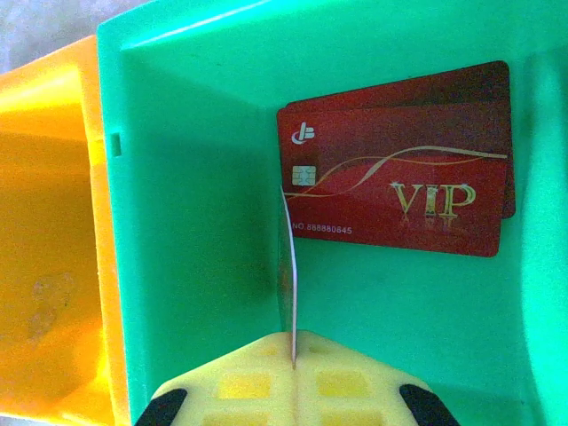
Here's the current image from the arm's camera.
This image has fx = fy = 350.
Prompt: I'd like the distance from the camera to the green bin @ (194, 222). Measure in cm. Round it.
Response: 12 centimeters.

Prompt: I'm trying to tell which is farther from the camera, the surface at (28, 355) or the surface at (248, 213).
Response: The surface at (28, 355).

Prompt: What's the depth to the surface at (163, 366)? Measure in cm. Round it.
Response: 10 centimeters.

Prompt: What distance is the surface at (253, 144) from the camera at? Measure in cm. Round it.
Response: 15 centimeters.

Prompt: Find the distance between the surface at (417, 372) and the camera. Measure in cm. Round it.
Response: 14 centimeters.

